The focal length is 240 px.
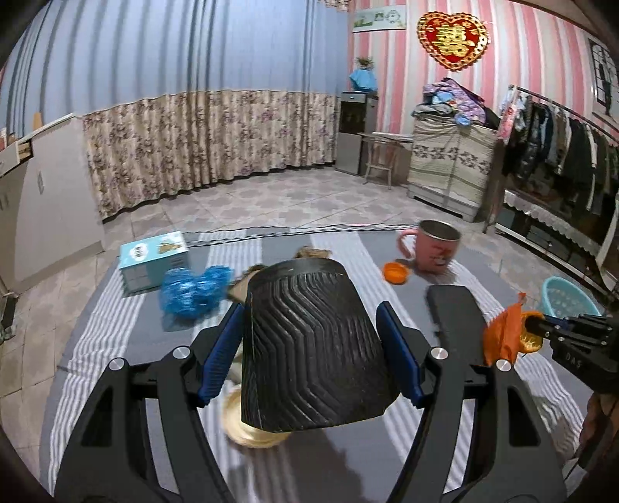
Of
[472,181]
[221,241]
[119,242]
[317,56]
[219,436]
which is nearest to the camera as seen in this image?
[219,436]

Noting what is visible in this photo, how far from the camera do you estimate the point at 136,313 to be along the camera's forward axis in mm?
243

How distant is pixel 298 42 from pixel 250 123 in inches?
44.69

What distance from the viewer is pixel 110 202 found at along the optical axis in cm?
147.7

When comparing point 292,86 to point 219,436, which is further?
point 292,86

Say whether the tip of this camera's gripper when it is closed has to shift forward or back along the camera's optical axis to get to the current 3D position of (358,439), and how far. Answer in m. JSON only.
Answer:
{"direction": "forward", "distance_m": 0.020}

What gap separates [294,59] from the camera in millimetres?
2029

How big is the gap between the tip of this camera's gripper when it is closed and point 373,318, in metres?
0.175

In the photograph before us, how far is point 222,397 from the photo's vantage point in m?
0.178

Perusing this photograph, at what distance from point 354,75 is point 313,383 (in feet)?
9.988

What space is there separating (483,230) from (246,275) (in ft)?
6.811

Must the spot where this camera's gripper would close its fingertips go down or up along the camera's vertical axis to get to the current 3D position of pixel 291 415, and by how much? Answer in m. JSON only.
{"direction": "down", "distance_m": 0.025}

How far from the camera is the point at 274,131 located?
2.364 meters

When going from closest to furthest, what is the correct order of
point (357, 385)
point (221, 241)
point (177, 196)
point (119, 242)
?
point (357, 385), point (221, 241), point (119, 242), point (177, 196)

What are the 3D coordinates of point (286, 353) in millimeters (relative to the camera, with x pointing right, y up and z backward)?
(-9, -41, -85)

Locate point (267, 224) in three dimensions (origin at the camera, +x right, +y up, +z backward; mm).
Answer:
(-274, 137, -1531)

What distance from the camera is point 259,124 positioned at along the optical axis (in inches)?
87.50

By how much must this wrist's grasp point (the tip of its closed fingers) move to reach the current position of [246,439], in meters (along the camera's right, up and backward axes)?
(-0.050, -0.119, -0.008)

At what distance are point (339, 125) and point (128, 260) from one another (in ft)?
9.527

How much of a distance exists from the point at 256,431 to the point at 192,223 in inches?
62.17

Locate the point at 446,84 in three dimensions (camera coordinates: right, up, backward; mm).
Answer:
(1255, 1481, -1539)

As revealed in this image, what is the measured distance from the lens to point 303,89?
90.30 inches

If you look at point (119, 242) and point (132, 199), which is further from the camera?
point (132, 199)

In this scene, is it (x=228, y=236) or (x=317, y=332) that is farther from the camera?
(x=228, y=236)

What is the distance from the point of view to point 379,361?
88 millimetres

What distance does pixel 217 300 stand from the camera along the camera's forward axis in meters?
0.272

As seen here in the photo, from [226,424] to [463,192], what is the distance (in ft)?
7.250
